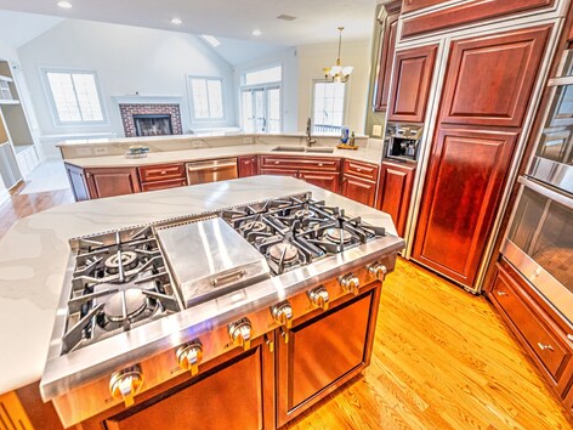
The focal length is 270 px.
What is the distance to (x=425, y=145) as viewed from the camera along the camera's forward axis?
2118 millimetres

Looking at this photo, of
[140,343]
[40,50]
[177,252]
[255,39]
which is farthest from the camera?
[40,50]

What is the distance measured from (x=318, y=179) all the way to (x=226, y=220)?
2282 millimetres

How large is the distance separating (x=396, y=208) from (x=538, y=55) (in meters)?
1.35

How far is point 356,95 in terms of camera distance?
6.02 meters

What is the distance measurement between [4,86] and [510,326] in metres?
8.65

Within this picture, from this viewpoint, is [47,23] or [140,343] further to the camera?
[47,23]

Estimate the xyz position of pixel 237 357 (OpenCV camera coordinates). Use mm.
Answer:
(-157, 451, 899)

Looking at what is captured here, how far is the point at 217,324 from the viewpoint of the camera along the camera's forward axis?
742 mm

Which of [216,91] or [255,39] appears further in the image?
[216,91]

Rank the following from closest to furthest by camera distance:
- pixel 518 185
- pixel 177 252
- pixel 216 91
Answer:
pixel 177 252
pixel 518 185
pixel 216 91

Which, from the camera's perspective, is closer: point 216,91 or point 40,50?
point 40,50

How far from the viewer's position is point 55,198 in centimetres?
440

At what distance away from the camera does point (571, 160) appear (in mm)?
1400

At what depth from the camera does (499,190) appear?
181 cm

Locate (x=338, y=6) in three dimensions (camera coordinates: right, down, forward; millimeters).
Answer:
(650, -2626, 3308)

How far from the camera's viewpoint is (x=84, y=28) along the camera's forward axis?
670cm

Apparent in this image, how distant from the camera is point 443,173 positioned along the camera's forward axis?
2.06m

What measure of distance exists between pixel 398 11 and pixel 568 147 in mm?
1842

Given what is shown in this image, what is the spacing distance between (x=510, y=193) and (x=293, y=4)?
309cm

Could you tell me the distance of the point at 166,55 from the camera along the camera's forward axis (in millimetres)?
7833

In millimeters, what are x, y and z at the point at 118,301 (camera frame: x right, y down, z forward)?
(-451, 230, 747)

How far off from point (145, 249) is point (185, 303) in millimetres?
385
